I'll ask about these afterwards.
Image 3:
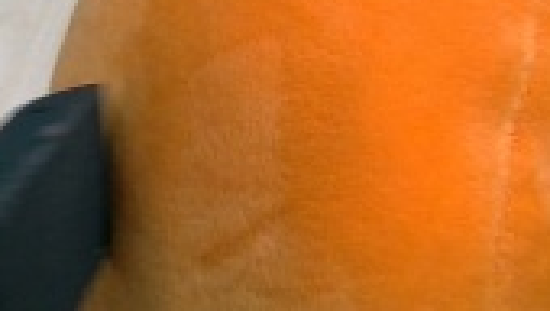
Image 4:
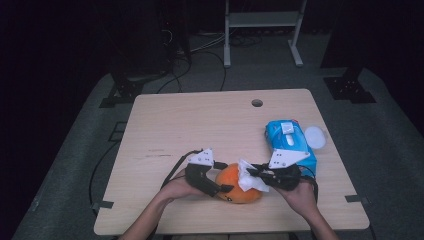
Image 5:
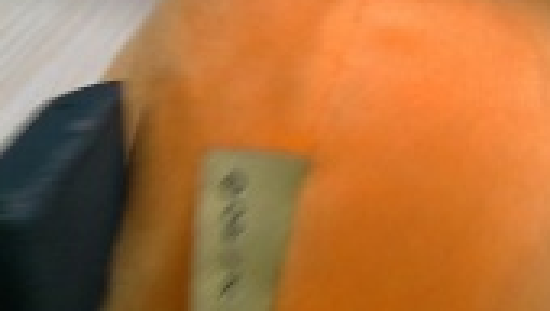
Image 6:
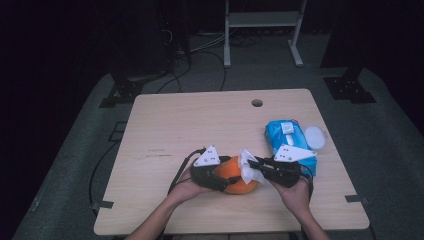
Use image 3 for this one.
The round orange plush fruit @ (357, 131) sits 8 cm from the camera.
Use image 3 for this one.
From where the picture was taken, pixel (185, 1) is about 9 cm away.
